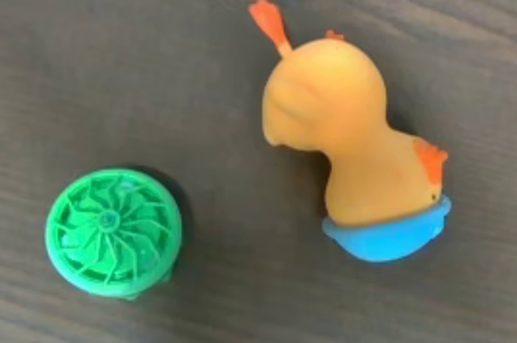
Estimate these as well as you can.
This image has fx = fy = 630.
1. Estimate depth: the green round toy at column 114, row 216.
Approximately 24.5 cm
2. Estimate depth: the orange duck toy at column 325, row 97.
Approximately 25.1 cm
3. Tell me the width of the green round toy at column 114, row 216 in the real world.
Approximately 5.2 cm
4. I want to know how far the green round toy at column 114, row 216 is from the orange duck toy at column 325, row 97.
Approximately 9.5 cm
